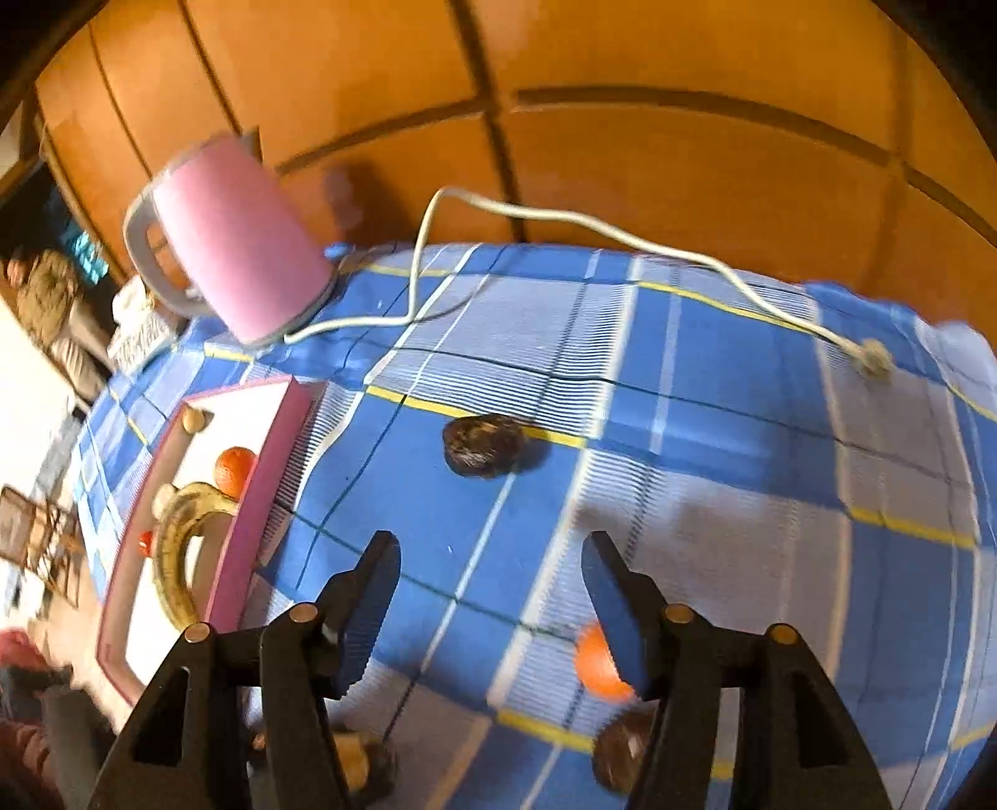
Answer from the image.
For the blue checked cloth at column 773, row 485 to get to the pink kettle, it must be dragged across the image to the left.
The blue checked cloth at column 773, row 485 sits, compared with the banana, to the right in the photo.
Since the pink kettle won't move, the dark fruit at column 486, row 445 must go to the left in the image to meet it.
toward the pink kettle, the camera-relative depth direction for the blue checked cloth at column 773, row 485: farther
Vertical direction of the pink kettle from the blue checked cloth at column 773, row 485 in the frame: up
